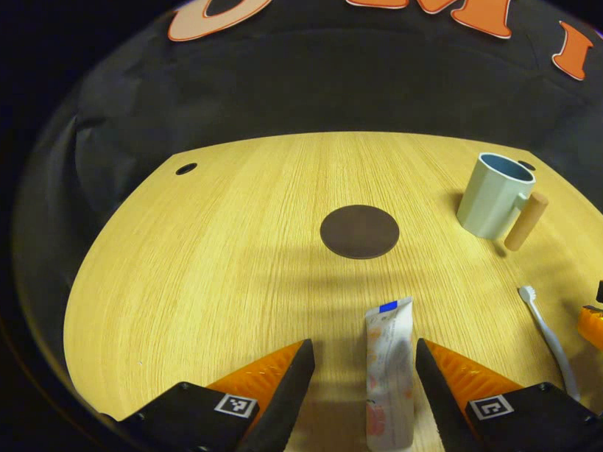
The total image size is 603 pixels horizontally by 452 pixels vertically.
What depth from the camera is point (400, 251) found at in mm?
228

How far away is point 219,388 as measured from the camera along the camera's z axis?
0.082 metres

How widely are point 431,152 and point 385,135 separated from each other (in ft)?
0.396

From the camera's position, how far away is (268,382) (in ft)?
0.297

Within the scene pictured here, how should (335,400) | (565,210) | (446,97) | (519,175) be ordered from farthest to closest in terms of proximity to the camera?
1. (446,97)
2. (565,210)
3. (519,175)
4. (335,400)

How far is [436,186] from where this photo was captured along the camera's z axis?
31.1 cm

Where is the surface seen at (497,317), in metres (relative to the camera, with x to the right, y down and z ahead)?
(0.176, 0.096, 0.145)

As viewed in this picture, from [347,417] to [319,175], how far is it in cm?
34.9

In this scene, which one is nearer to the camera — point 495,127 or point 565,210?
point 565,210

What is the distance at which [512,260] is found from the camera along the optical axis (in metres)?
0.188

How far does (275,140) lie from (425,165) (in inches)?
13.05

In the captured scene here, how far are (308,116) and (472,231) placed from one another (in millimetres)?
445

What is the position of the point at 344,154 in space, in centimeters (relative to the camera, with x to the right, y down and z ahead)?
(7.3, -14.9, 41.1)

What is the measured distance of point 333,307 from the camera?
0.192 m

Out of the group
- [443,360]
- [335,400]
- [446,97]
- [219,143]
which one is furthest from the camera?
[219,143]

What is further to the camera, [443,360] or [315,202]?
[315,202]

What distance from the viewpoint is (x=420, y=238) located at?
23.6cm

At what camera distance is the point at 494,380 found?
0.192ft

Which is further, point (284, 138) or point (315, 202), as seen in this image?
point (284, 138)

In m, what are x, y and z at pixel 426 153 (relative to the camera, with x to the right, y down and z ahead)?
(0.237, -0.172, 0.401)

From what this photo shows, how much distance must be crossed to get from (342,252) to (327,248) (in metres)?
0.018

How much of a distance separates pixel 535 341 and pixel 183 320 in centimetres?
35.1

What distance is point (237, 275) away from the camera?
235mm
